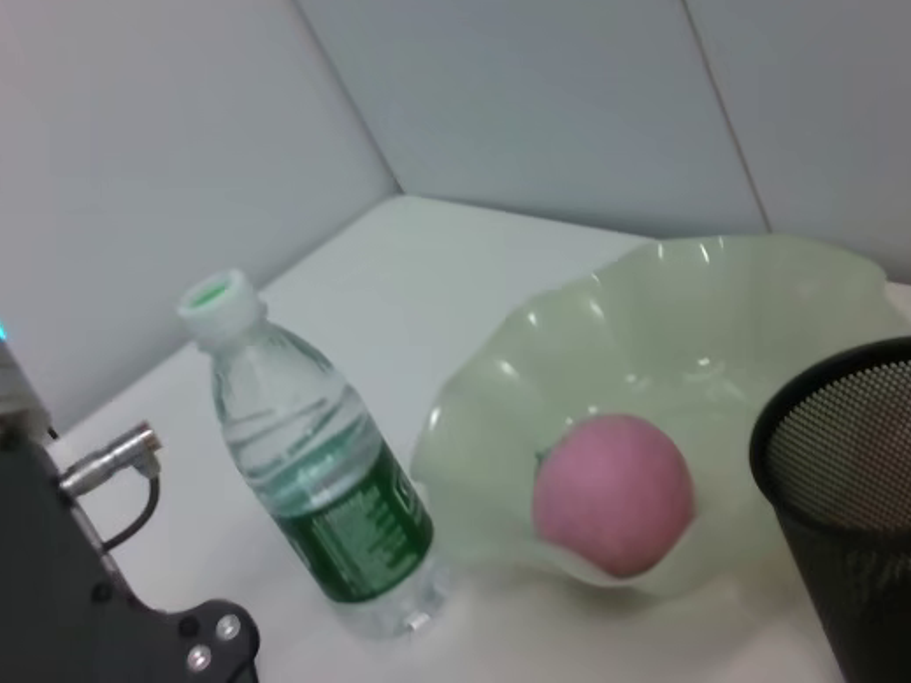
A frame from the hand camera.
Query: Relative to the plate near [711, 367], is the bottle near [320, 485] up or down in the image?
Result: Down
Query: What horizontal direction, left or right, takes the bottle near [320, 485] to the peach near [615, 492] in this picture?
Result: Right
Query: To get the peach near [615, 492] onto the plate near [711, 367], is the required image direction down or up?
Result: Up
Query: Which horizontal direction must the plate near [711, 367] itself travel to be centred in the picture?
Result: Left
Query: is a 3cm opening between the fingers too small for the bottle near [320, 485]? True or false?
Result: True
